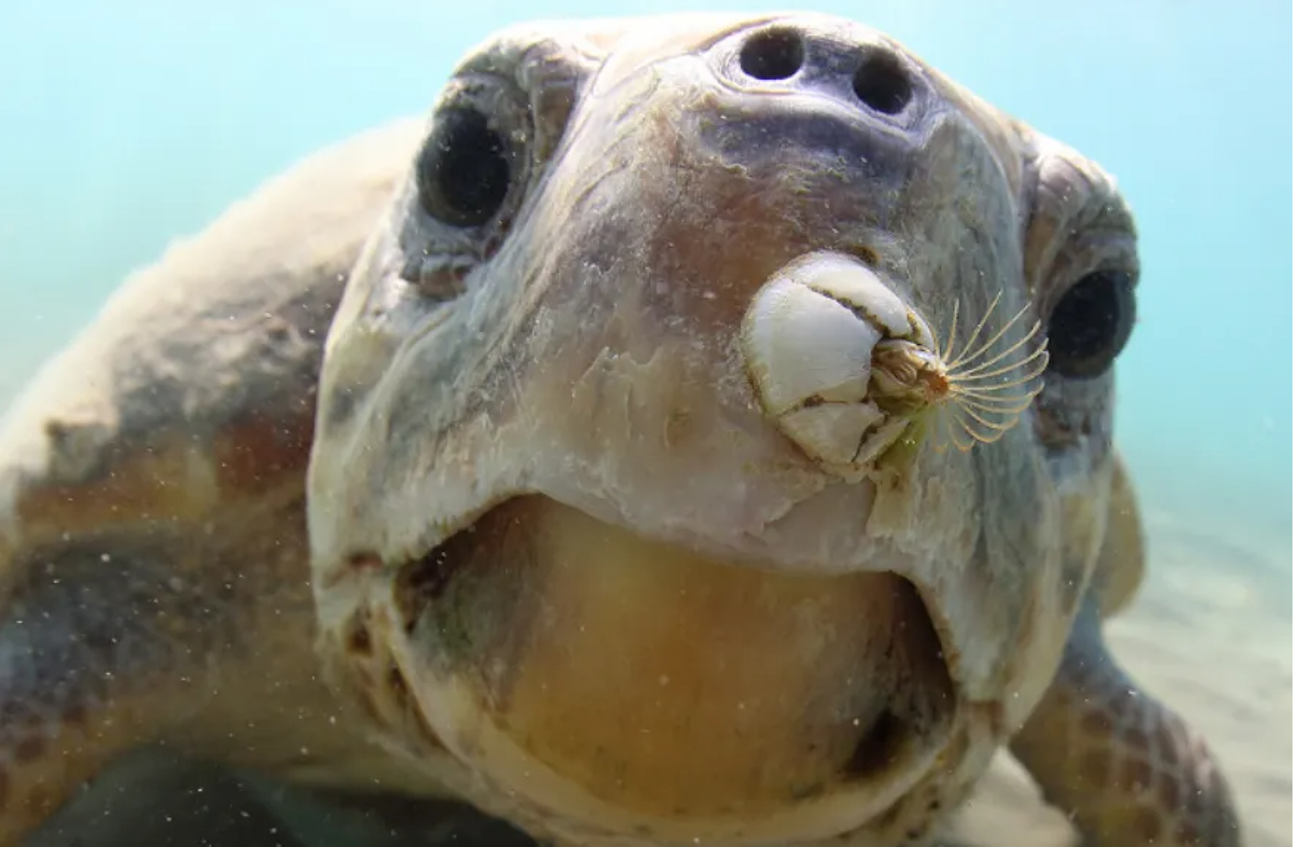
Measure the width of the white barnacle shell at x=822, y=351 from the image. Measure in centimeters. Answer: about 4.0 cm
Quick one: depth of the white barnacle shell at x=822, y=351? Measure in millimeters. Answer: about 306 mm
